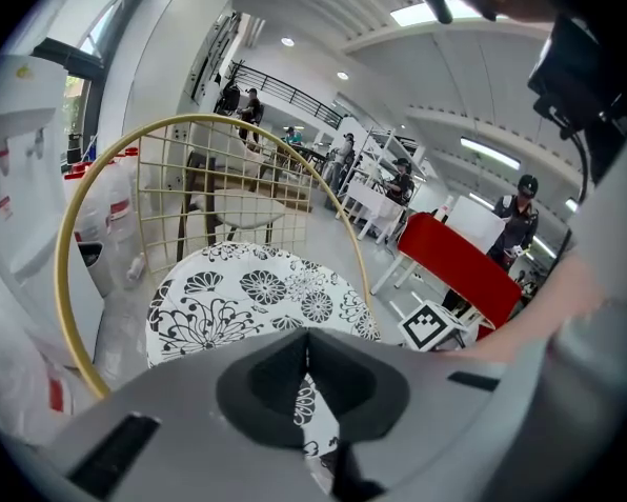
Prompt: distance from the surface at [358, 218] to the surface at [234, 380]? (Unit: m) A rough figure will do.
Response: My estimate is 3.4 m.

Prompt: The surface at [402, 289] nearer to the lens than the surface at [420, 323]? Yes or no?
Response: no

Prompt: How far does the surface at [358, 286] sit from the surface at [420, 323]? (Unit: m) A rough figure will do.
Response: I get 1.2 m.

